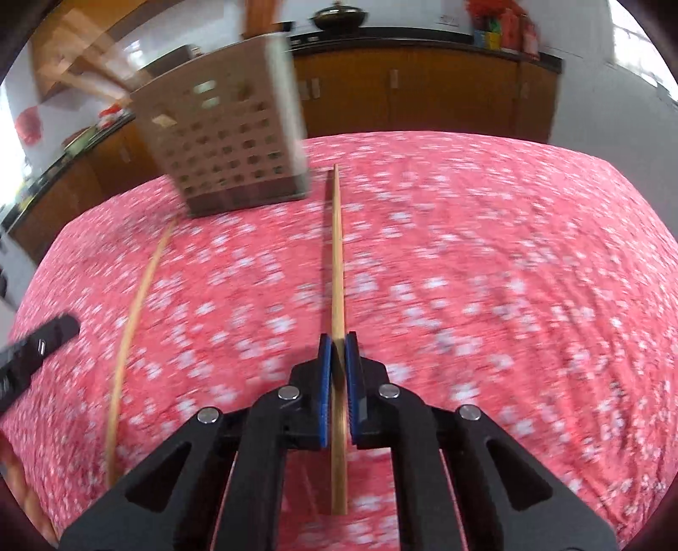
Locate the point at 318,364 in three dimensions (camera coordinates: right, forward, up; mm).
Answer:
(-7, 92, -32)

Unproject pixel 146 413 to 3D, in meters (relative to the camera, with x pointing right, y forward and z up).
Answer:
(-0.116, 0.109, -0.083)

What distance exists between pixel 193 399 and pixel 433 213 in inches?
8.04

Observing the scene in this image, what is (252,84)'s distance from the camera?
13.5cm

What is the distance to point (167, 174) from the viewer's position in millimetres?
186

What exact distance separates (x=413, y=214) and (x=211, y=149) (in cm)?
16.7

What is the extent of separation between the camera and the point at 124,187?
121.0cm

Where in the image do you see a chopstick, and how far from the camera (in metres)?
(337, 254), 0.165 metres

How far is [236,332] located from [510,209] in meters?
0.23

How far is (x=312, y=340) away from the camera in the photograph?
5.24 inches

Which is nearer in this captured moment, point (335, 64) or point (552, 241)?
point (552, 241)

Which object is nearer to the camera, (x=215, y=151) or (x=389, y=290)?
(x=389, y=290)

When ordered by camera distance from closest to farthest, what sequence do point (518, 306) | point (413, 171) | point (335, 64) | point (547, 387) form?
1. point (547, 387)
2. point (518, 306)
3. point (413, 171)
4. point (335, 64)

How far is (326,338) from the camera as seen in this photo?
11.2 centimetres

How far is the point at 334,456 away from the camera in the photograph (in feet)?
0.30

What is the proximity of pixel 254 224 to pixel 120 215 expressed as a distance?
265 mm

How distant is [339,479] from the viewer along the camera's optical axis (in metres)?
0.09

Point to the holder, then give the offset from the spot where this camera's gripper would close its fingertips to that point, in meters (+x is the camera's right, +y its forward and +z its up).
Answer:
(229,135), offset (-0.084, 0.037, 0.143)

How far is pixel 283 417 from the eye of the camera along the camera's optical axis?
66 mm
